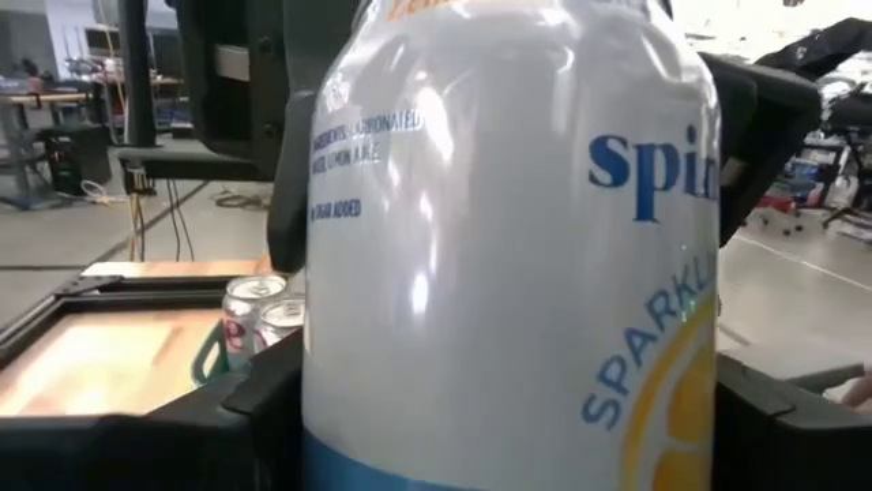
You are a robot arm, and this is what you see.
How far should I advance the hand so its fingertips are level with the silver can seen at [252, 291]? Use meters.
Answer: 0.283 m.
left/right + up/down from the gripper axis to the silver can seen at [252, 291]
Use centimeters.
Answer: 18.9 cm left / 12.4 cm down.
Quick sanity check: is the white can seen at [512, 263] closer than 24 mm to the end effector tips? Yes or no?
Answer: No.
